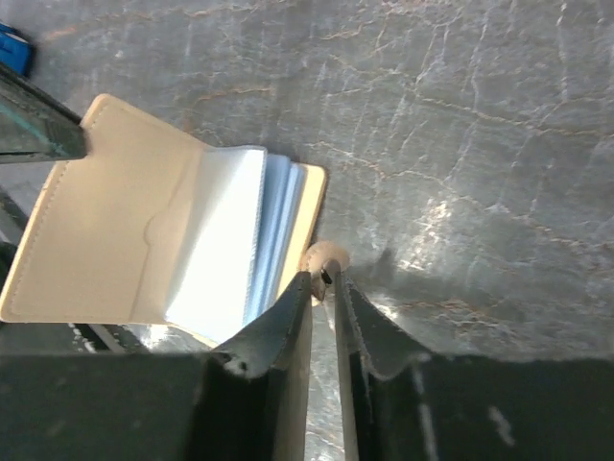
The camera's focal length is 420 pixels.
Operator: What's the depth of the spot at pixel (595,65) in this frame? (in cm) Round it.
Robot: About 13 cm.
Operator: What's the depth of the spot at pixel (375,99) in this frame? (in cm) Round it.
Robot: About 18 cm.
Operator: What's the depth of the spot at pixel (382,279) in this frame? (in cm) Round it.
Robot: About 17 cm.
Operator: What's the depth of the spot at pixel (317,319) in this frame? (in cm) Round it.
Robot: About 19 cm.
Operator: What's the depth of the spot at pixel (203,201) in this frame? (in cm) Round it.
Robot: About 21 cm.
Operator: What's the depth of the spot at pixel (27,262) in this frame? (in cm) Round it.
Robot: About 17 cm.
